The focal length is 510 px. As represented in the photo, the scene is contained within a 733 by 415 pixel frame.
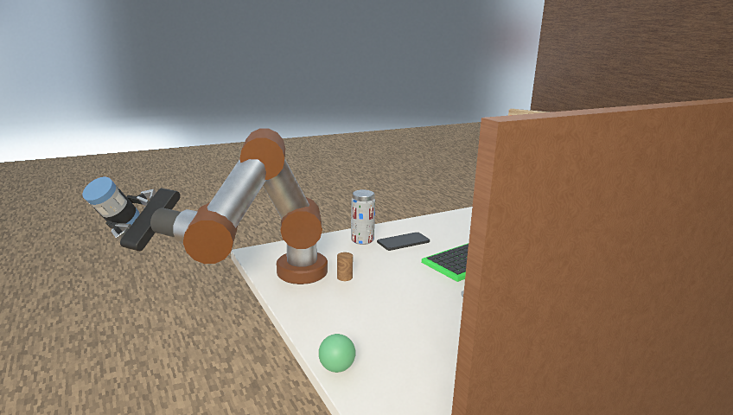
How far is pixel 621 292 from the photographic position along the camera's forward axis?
1.807ft

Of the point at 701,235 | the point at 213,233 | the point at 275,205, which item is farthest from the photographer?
the point at 275,205

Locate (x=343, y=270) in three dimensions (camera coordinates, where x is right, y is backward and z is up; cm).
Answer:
(-5.5, -122.6, -15.1)

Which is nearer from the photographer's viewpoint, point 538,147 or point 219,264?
point 538,147

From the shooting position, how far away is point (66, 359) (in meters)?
1.94

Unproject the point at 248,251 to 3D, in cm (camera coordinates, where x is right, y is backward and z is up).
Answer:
(-32.0, -138.3, -11.8)

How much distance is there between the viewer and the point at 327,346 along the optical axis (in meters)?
0.89

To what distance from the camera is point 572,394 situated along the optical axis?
0.57m

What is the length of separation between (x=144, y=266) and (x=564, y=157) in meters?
2.62

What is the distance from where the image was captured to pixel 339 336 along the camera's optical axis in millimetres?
903

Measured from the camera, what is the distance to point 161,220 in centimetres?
107.6

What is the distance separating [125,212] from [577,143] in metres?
1.00

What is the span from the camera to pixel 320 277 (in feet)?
4.04

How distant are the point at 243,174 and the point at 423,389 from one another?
56.7 cm

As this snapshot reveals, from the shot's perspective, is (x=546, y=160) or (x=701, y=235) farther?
(x=701, y=235)

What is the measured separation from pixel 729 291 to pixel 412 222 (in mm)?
994

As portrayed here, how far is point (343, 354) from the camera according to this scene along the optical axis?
0.88 meters
